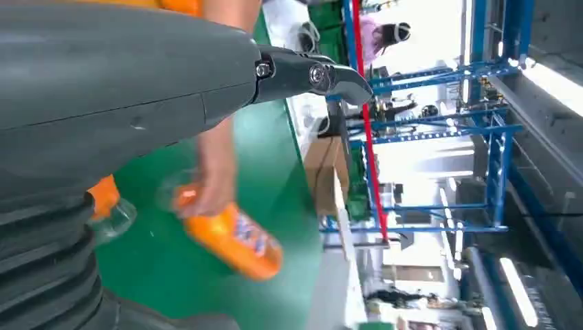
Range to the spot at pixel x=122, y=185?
~0.343 meters.
